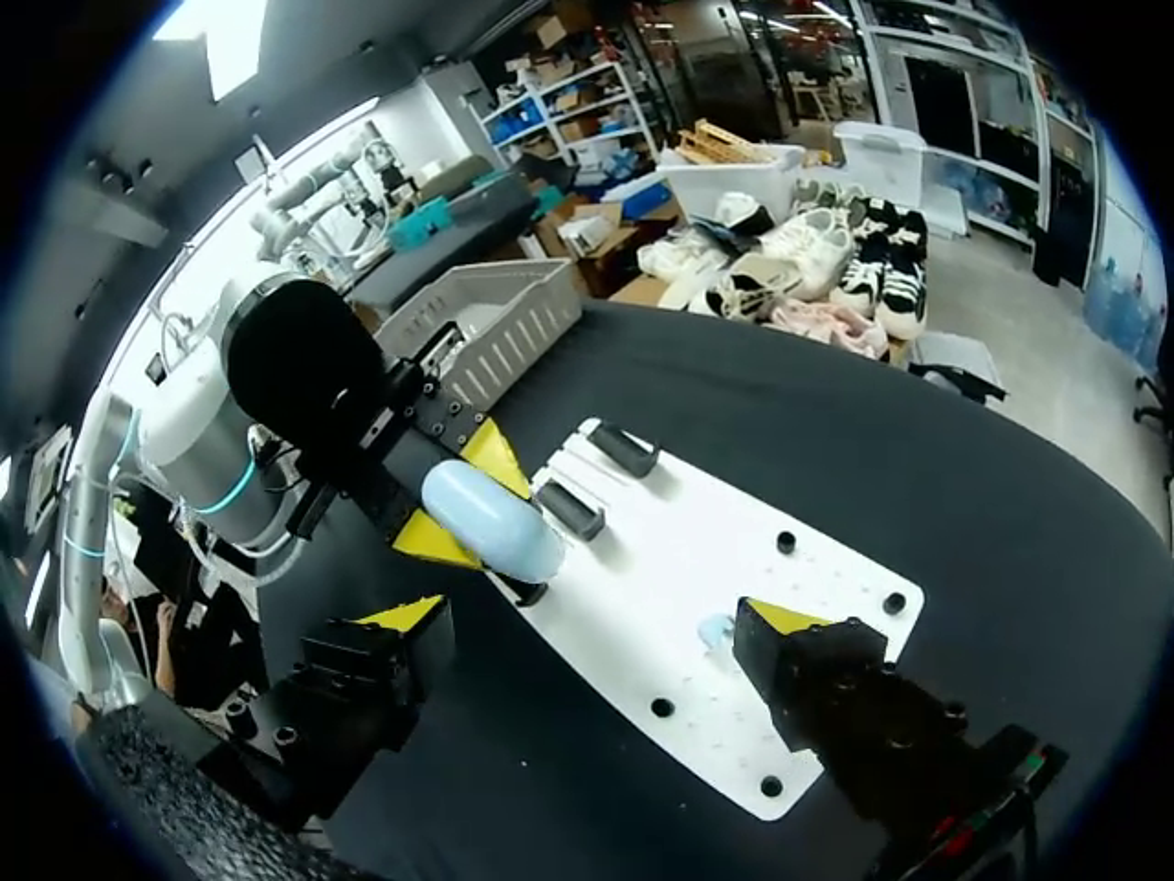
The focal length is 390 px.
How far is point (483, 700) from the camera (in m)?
0.233
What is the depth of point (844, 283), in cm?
59.7
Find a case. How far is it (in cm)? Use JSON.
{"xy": [490, 520], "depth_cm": 11.8}
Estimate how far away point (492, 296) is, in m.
0.593
